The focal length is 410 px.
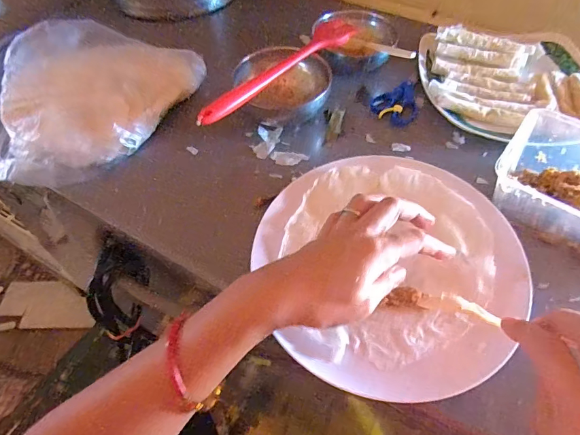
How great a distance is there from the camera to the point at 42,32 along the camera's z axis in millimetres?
523

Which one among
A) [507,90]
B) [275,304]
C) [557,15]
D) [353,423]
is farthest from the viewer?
[353,423]

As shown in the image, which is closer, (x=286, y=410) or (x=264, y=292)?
(x=264, y=292)

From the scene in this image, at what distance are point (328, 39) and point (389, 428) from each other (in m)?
0.885

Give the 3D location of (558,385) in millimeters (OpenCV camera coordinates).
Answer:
(151, 95, 231)

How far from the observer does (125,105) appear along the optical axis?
1.571ft

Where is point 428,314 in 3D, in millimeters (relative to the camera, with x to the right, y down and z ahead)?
(120, 84, 354)

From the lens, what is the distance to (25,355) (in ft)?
4.000

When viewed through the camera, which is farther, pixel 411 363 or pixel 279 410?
pixel 279 410

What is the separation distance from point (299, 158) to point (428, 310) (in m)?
0.215

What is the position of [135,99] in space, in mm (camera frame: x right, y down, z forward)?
(-182, -140, 486)

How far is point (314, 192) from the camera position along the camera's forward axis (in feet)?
1.382

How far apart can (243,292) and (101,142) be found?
29.5 centimetres

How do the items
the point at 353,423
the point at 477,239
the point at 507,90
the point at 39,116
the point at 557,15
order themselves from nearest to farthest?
the point at 477,239, the point at 39,116, the point at 507,90, the point at 557,15, the point at 353,423

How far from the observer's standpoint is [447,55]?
21.42 inches

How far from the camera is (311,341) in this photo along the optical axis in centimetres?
34.1

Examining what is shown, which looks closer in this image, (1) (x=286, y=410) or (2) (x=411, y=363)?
(2) (x=411, y=363)

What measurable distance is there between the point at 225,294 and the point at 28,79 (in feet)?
1.356

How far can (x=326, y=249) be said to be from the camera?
29.3cm

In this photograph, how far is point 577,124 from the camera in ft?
1.499

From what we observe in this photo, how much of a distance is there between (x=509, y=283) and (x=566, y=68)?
0.370 m

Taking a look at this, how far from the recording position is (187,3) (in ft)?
2.157

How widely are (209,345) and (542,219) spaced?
12.90 inches
